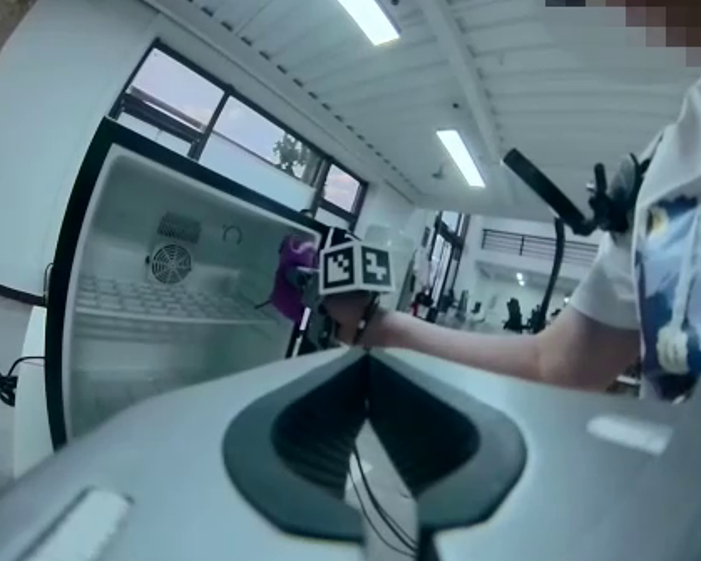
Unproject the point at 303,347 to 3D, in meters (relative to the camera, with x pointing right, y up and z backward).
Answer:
(-0.083, -0.120, -0.452)

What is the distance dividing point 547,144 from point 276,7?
8.543ft

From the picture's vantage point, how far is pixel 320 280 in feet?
1.15

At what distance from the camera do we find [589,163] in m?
1.72

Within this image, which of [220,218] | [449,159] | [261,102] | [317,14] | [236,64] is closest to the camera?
[220,218]

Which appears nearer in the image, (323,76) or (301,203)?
(323,76)

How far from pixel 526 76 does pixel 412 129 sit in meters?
1.37

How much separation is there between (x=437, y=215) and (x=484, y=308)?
1885mm

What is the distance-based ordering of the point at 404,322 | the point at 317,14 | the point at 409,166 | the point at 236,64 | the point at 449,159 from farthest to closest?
the point at 409,166 → the point at 449,159 → the point at 236,64 → the point at 317,14 → the point at 404,322

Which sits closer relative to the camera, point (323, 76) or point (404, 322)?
point (404, 322)

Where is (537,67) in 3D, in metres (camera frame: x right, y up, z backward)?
(1.251, 1.332, -1.040)

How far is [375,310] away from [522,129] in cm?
243.0

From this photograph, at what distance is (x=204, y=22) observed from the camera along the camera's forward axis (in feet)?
4.11

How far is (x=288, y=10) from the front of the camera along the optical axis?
1.15m

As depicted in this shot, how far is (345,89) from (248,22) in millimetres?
1078

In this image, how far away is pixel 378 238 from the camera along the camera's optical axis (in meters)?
3.46

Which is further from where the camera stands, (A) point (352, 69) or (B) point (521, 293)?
(B) point (521, 293)

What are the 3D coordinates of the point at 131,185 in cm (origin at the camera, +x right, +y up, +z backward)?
(-35.0, 13.3, -30.9)

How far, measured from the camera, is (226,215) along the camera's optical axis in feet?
1.52

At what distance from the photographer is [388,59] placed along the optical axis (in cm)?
146.4

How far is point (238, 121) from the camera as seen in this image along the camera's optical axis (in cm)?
212.6

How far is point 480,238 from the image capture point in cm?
421.8

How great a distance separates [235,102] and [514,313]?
5109 millimetres
